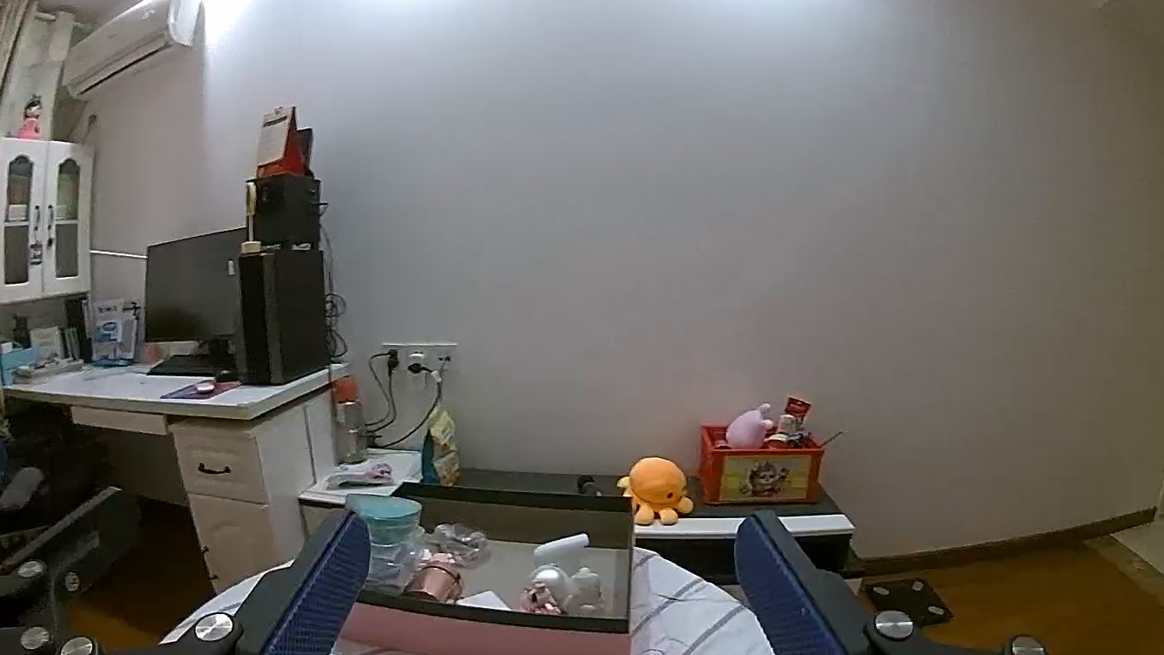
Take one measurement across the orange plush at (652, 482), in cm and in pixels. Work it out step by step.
True size ≈ 17.8 cm
Opposite edges: (642, 459), (670, 523)
Size in the image = √((670 − 642)² + (523 − 459)²) = 70 px
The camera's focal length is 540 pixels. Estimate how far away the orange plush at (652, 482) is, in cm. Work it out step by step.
Depth = focal length × true size ÷ size in the image = 540 × 17.8 ÷ 70 = 137.3 cm
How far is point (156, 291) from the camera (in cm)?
152.4
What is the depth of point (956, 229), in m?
1.334
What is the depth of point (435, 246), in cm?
154.6
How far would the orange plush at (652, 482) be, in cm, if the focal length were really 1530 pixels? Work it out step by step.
Depth = focal length × true size ÷ size in the image = 1530 × 17.8 ÷ 70 = 389.1 cm
